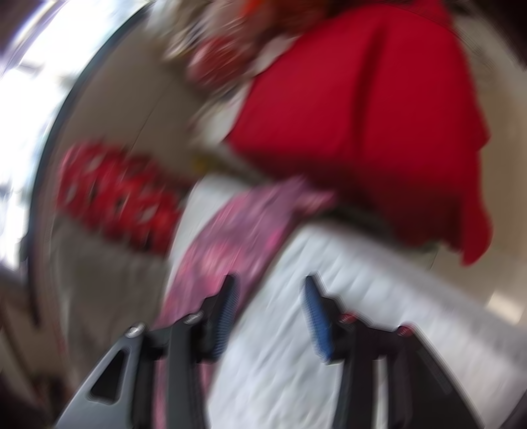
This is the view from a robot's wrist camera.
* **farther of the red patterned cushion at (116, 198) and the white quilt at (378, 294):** red patterned cushion
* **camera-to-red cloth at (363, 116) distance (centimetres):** 17.1
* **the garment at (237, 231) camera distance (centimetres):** 22.7
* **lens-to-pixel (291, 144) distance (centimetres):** 25.3
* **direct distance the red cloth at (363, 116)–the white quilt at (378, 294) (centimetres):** 17.0
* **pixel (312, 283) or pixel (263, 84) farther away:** pixel (263, 84)
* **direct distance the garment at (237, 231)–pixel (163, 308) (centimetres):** 20.7
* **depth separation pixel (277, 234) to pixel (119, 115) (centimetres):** 26.0
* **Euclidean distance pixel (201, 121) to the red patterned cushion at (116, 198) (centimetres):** 32.3
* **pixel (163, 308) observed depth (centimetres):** 29.3
